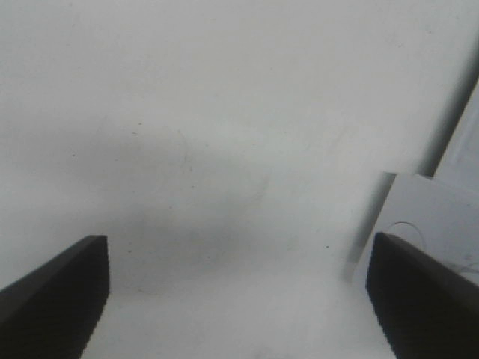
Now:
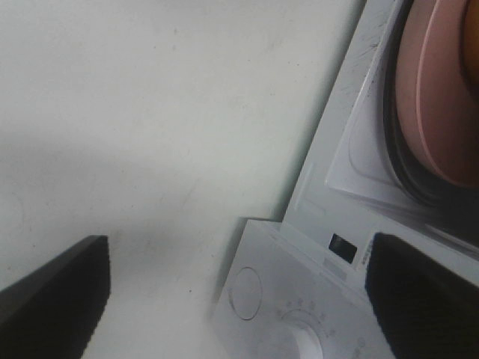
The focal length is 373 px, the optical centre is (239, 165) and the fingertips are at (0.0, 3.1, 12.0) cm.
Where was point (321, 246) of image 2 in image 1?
out of view
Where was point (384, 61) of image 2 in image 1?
out of view
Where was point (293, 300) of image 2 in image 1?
[473, 253]
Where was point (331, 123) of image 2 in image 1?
out of view
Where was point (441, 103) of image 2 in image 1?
out of view
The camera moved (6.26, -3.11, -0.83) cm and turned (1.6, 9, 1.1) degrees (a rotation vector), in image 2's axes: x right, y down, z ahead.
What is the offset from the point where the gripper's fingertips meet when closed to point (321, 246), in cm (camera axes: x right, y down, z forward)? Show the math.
Match in image 1: out of view, so can't triangulate
Depth ≈ 23.0 cm
Right of the camera = (x − centre x) × depth / focal length = (321 − 239) × 23.0 / 373 = 5.1 cm
Down from the camera = (y − centre y) × depth / focal length = (246 − 165) × 23.0 / 373 = 5.0 cm
Offset = (right, down, depth) − fingertips = (5.1, 5.0, 23.0) − (0.0, 3.1, 12.0) = (5.1, 1.9, 11.0) cm
Would the fingertips close on that exact spot? no
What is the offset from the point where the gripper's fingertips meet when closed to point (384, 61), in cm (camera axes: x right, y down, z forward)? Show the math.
Match in image 1: out of view, so can't triangulate
Depth ≈ 26.9 cm
Right of the camera ≈ 10.3 cm
Down from the camera ≈ -7.4 cm
Offset = (right, down, depth) − fingertips = (10.3, -7.4, 26.9) − (0.0, 3.1, 12.0) = (10.3, -10.5, 14.9) cm
Would the fingertips close on that exact spot? no
